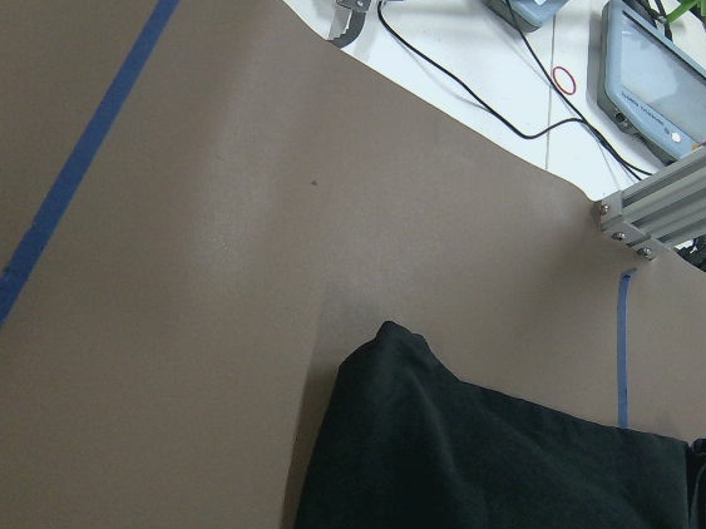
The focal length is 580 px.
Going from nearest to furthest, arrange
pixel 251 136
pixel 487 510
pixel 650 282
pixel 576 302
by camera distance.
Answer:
1. pixel 487 510
2. pixel 251 136
3. pixel 576 302
4. pixel 650 282

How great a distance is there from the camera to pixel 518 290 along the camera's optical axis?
420 millimetres

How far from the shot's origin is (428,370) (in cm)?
33.2

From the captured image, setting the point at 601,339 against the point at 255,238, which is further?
the point at 601,339

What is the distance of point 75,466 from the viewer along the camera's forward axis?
0.825ft

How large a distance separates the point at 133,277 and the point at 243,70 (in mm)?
155

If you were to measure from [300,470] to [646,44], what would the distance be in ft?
2.752

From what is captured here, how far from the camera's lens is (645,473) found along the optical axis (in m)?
0.401

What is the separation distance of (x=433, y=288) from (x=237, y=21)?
0.703ft

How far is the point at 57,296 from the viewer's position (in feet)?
0.895

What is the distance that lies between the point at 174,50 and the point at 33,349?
0.626ft

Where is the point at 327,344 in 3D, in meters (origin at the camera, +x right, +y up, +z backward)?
(-0.014, -0.045, -0.332)

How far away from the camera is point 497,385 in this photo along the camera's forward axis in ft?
1.252

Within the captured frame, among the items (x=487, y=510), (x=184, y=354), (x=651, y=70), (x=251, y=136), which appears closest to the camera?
(x=184, y=354)

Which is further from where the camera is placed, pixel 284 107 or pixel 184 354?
pixel 284 107

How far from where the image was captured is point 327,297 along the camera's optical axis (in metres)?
0.342

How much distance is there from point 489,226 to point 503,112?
0.284 metres

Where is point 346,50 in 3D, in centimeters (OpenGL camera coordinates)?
(-0.6, 20.9, -57.4)

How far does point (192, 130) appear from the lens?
33.8 cm

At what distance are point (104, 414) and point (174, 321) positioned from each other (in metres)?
0.054

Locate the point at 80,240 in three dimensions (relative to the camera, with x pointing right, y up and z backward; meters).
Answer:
(-0.131, 0.012, -0.287)

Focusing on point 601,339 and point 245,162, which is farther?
point 601,339

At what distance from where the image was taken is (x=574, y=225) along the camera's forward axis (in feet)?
1.563
